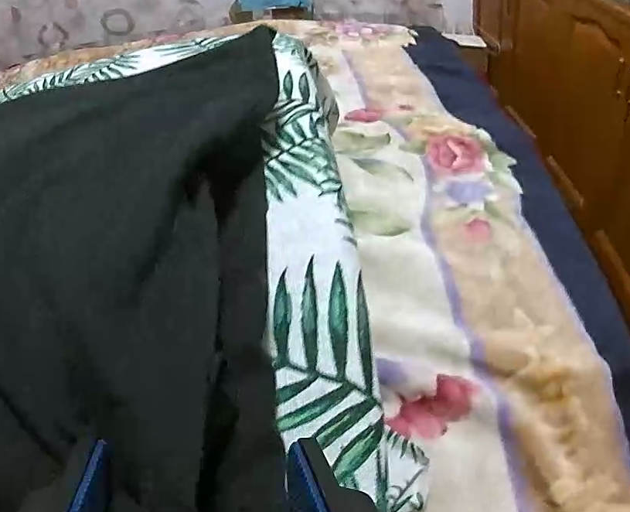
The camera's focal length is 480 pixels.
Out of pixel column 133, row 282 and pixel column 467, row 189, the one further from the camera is pixel column 467, row 189.
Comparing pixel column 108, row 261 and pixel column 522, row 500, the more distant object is pixel column 522, row 500.
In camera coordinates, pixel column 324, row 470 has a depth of 3.8 in.
